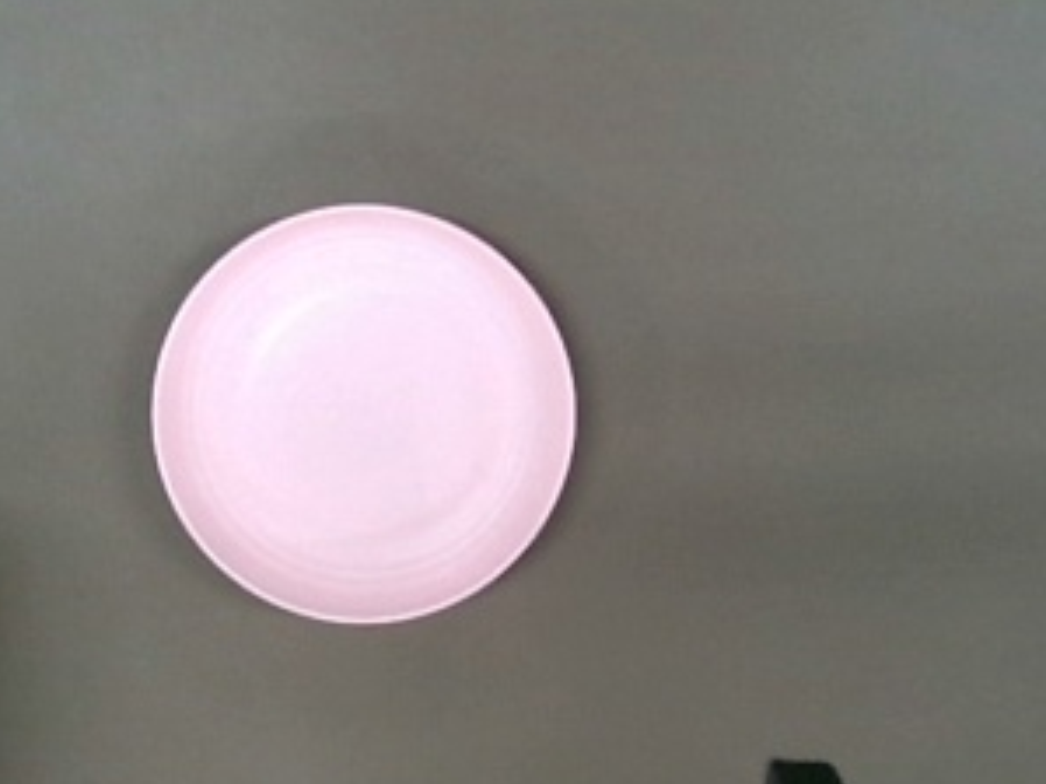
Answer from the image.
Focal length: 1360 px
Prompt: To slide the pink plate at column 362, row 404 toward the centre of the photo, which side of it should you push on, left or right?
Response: left

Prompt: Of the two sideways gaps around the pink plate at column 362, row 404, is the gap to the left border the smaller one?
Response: yes

